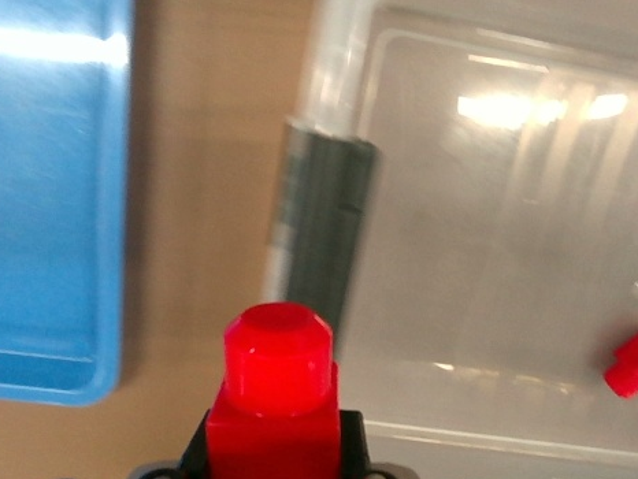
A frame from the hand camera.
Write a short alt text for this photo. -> A gripper's view of a tabletop with plastic containers and small toy-like pieces.
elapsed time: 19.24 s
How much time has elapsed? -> 19.24 s
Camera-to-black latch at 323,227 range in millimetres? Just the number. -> 227
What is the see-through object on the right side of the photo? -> It looks like a clear plastic box or container.
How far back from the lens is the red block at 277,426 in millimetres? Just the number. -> 122
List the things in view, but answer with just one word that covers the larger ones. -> Containers
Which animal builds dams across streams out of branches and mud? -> The beaver
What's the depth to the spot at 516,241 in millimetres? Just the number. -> 409
